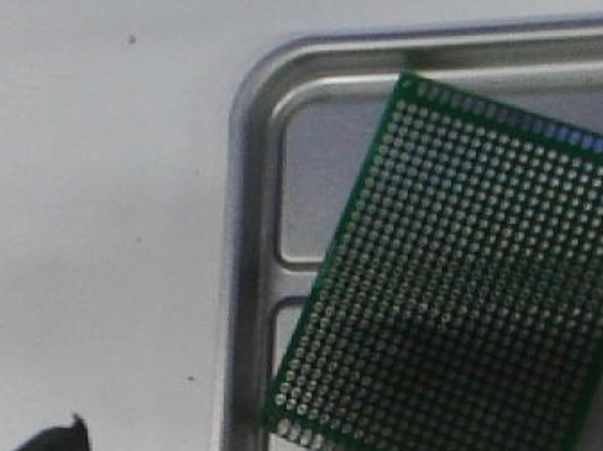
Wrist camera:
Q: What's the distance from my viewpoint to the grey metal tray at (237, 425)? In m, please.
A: Roughly 0.181 m.
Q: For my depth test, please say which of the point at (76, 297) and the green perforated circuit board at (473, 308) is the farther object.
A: The point at (76, 297) is further away.
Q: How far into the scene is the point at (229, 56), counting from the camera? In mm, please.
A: Depth: 206 mm.
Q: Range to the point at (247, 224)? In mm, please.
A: Depth: 190 mm.
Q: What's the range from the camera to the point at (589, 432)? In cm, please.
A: It's about 16.4 cm away.
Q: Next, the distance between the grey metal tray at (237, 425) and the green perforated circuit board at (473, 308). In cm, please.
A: About 5.4 cm apart.
